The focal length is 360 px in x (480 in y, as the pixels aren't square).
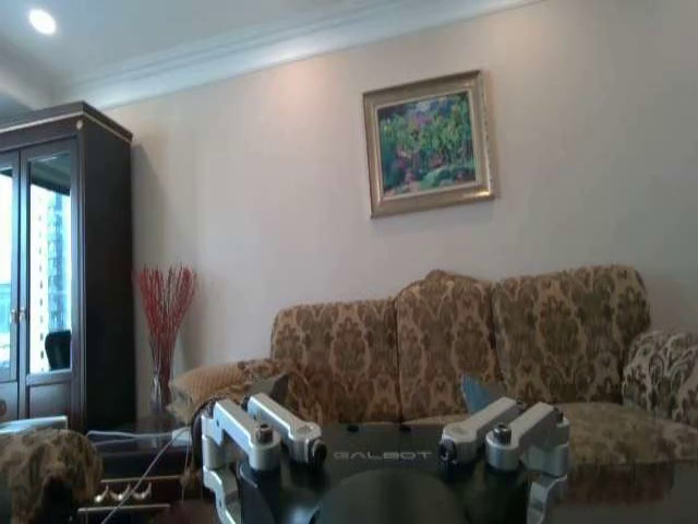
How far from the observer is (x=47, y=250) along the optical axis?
2.31 metres

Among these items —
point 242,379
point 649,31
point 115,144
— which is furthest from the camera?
point 115,144

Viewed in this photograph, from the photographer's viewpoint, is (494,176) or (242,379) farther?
(494,176)

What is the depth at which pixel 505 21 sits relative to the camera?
2.32 meters

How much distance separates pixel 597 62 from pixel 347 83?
1.59 meters

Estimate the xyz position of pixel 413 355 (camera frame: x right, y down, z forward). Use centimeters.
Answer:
(33.2, 35.9, 192.9)

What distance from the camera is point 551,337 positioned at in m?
1.81

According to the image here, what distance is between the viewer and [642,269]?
2074 mm

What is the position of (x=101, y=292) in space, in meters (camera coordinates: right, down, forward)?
(-1.666, 0.125, 2.339)

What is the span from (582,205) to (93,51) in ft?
11.45

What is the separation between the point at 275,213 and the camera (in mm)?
2493

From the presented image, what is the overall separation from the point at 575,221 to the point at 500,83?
810 mm

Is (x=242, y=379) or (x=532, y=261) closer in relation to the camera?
(x=242, y=379)

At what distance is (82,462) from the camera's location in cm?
113.2

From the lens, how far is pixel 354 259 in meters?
2.38

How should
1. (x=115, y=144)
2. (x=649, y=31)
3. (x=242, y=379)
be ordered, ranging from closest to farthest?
(x=242, y=379) < (x=649, y=31) < (x=115, y=144)

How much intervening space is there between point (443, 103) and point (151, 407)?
241.8 cm

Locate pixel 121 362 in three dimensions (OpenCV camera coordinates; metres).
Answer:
(-1.605, 0.499, 2.446)

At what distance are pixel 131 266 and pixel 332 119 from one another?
1682 millimetres

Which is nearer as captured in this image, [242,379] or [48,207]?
[242,379]

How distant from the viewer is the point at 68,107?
2306 millimetres

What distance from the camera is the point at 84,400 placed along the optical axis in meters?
2.15

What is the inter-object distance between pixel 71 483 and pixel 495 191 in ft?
7.58
